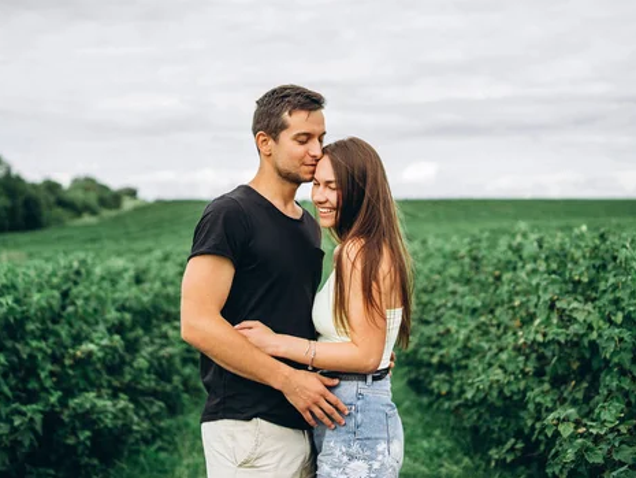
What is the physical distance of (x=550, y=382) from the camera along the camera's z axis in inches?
238

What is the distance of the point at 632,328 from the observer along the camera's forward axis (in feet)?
16.1

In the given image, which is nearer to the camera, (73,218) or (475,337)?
(475,337)

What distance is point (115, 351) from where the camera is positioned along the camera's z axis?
305 inches

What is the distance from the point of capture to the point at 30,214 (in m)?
61.8

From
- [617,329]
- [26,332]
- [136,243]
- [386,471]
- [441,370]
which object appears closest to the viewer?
[386,471]

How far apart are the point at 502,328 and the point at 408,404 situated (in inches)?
137

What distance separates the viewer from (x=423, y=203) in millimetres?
65657

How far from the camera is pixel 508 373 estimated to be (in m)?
6.40

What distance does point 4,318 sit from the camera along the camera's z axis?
5.63m

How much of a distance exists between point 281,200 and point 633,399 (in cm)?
261

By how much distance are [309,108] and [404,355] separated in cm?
933

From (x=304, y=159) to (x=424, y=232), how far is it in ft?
123

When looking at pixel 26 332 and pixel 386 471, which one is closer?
pixel 386 471

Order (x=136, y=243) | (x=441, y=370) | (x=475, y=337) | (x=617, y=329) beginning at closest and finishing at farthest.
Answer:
(x=617, y=329)
(x=475, y=337)
(x=441, y=370)
(x=136, y=243)

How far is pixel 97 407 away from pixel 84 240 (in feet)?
157

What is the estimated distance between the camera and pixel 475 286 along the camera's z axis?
915cm

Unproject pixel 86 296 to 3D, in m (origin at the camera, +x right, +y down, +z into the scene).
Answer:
(-2.33, 0.58, 7.64)

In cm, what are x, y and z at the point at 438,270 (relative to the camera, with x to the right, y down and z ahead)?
(183, 48, 1168)

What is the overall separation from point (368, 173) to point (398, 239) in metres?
0.32

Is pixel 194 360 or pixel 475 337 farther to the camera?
pixel 194 360

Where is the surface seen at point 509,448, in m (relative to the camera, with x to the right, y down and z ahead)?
(1.63, 1.79, 6.58)

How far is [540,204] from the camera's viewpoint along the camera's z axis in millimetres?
62554
